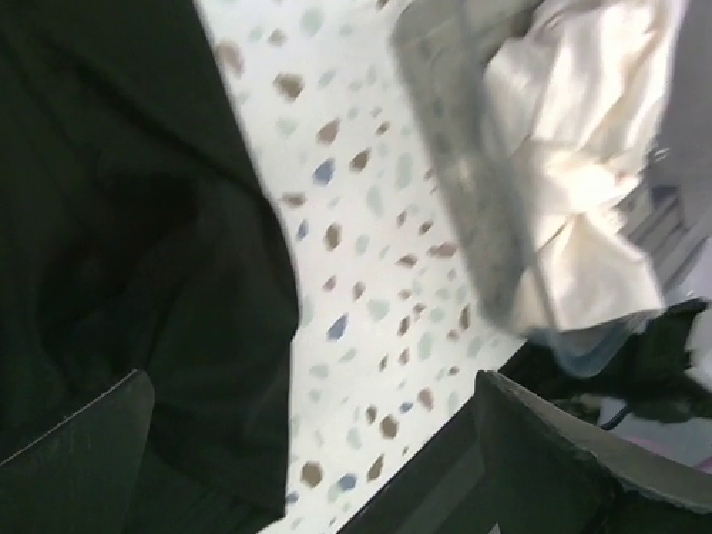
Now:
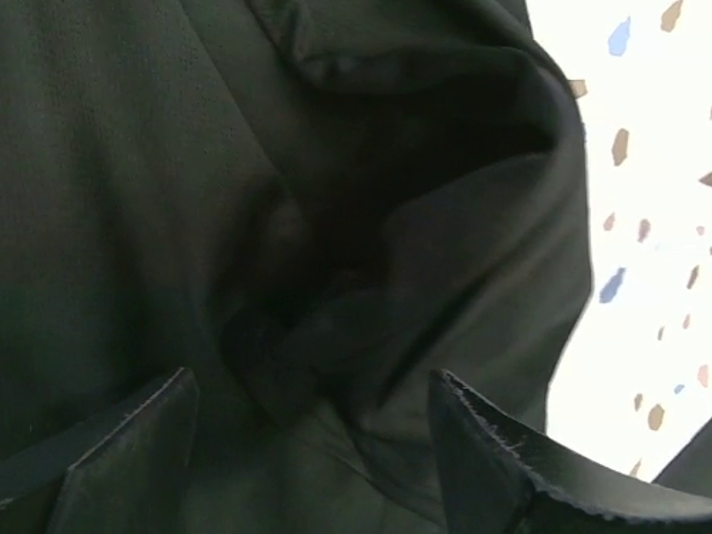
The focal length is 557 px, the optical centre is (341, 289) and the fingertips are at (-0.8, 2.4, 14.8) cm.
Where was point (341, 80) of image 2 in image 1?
[121, 188]
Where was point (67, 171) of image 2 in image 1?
out of view
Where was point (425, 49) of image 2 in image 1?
[169, 174]
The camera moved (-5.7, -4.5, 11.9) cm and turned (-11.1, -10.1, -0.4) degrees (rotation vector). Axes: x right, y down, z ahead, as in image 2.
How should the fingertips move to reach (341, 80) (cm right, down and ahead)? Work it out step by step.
Match in image 1: (121, 188)
Lens distortion: small
Without the rotation = (121, 188) rotated by (11.1, 10.1, 0.4) degrees = (221, 78)
Parallax in x = 221 − 341 = -120 px
Pixels from centre = 221 − 341 = -120 px
Depth = (focal length × move right − pixels from centre × move ahead) ÷ parallax = (557 × (-5.7) − (-120) × 11.9) ÷ (-120) = (-3174.9 − (-1428)) ÷ (-120) = -1746.9 ÷ (-120) = 14.6 cm
Right of the camera = (x − centre x) × depth ÷ focal length = (341 − 341) × 14.6 ÷ 557 = 0.0 cm
Down from the camera = (y − centre y) × depth ÷ focal length = (80 − 289) × 14.6 ÷ 557 = -5.5 cm
From the fingertips = (right, down, depth) − fingertips = (0.0, -5.5, 14.6) − (-0.8, 2.4, 14.8) = (0.8, -7.9, -0.2) cm
Is that point where the fingertips would close? no
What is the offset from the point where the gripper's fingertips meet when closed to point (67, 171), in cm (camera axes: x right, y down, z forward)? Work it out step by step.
Match in image 1: out of view, so can't triangulate
Depth ≈ 13.2 cm
Right of the camera = (x − centre x) × depth ÷ focal length = (67 − 341) × 13.2 ÷ 557 = -6.5 cm
Down from the camera = (y − centre y) × depth ÷ focal length = (171 − 289) × 13.2 ÷ 557 = -2.8 cm
From the fingertips = (right, down, depth) − fingertips = (-6.5, -2.8, 13.2) − (-0.8, 2.4, 14.8) = (-5.7, -5.2, -1.6) cm
Is that point where the fingertips would close? no
